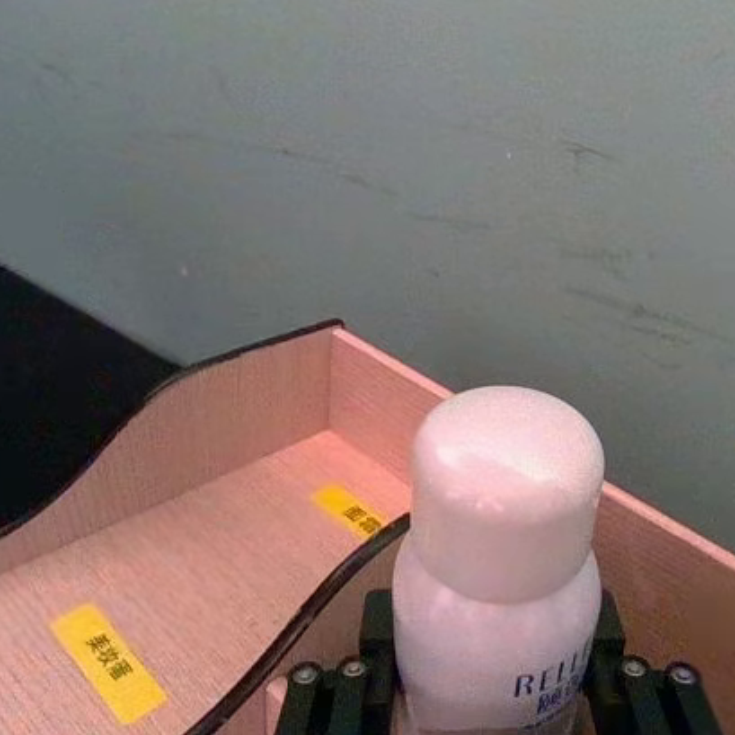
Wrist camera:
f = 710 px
Prompt: Does the rounded cap seen at (505,459) measure wider than 2 centimeters across? Return a boolean.
Response: True

Prompt: In terms of distance to the camera, which is greater: the rounded cap seen at (505,459) or the yellow label seen at (110,665)?
Response: The yellow label.

Prompt: I'd like the distance from the camera to the tall white bottle seen at (498,575).
Response: 12 centimeters.

